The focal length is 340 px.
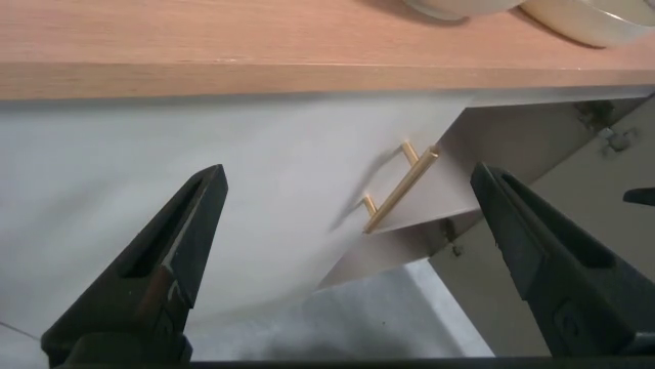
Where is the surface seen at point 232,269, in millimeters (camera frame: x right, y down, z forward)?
(-133, 116, 477)

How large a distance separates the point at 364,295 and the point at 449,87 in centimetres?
81.8

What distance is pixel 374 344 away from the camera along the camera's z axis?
0.897 metres

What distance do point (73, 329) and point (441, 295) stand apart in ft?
3.609

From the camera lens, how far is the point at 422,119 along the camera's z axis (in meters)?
0.293

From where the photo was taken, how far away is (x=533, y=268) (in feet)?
0.284

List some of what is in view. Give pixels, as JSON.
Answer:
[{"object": "bowl", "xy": [449, 8]}, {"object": "vertical brass handle", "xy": [402, 189]}, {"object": "dish", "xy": [583, 21]}]

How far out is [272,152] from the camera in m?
0.258

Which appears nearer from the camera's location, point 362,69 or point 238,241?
point 362,69

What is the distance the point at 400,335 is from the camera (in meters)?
0.932

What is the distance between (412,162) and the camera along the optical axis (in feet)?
1.089

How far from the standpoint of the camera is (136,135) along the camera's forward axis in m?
0.193

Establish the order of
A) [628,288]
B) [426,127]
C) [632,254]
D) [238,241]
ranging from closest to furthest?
[628,288] < [426,127] < [238,241] < [632,254]

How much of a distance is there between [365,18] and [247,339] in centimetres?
79.4

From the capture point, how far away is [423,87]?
230 mm

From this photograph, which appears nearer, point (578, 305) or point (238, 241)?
point (578, 305)

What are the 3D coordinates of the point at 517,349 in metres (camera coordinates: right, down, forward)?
(0.457, 0.384, 0.782)

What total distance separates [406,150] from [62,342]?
11.83 inches
